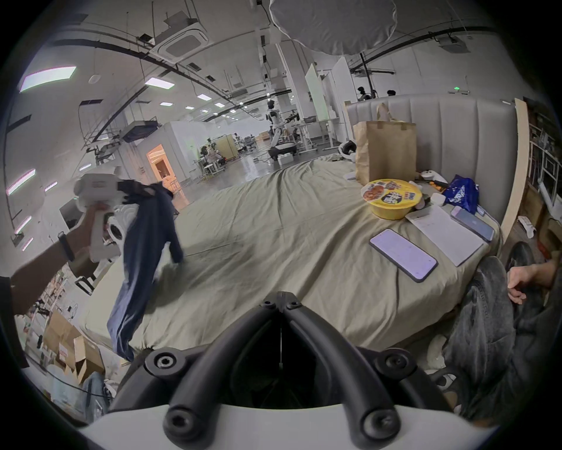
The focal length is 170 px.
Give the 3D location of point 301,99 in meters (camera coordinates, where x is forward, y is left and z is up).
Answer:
(4.642, -0.683, 4.317)

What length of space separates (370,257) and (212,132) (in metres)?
8.029

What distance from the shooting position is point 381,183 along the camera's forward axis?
0.476m

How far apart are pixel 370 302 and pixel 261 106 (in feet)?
25.938

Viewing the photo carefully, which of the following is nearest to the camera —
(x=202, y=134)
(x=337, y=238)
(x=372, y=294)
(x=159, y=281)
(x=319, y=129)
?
(x=372, y=294)

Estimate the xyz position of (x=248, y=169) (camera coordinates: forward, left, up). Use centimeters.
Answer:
(434.9, 88.2, 153.0)

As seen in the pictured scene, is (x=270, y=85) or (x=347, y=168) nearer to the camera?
(x=347, y=168)

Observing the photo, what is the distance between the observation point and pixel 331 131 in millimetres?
4044

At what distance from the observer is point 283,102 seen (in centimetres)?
569.4

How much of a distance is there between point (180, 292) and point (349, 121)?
1378mm

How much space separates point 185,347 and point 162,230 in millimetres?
334

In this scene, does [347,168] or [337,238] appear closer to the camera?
[337,238]

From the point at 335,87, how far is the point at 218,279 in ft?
12.767

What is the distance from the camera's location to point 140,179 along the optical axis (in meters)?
5.489

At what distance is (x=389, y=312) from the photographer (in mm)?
222

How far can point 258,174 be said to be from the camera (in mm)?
3600

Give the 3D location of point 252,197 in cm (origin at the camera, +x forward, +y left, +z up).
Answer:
(86.4, 15.0, 14.8)

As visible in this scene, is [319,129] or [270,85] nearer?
[319,129]

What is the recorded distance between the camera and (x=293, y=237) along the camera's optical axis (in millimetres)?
480

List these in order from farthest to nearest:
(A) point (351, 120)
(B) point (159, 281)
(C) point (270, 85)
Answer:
(C) point (270, 85)
(A) point (351, 120)
(B) point (159, 281)

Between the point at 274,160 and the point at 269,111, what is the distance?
1274 millimetres

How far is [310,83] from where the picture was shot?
328.4cm

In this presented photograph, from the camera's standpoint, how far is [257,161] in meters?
4.965
